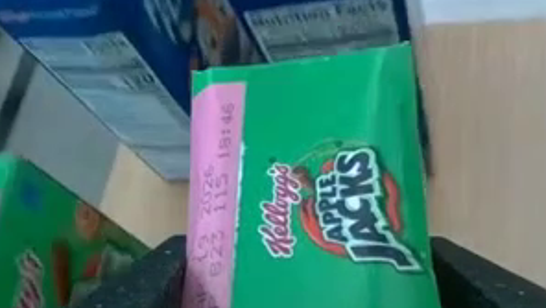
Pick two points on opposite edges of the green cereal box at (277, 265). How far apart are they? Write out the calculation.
Real size ≈ 3.5 cm
Edges: (188, 267), (430, 262)
Apparent size = √((430 − 188)² + (267 − 262)²) = 242 px
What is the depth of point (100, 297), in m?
0.079
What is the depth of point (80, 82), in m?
0.186
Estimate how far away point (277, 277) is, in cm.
8.3
